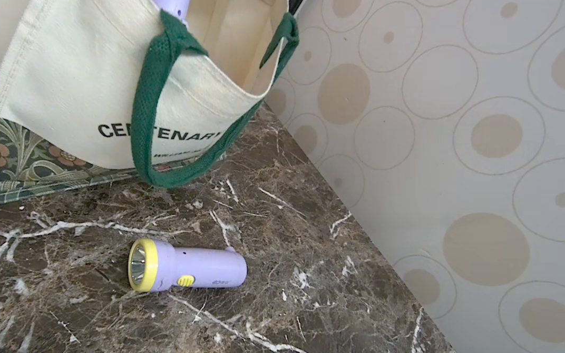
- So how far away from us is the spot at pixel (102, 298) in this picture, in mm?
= 279
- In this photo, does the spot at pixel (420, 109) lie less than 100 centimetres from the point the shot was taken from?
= yes
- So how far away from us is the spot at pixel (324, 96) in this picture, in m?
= 0.758
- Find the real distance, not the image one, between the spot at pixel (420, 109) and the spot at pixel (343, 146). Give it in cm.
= 14.2
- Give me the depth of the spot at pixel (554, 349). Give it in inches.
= 22.7
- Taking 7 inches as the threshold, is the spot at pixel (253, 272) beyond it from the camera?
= yes
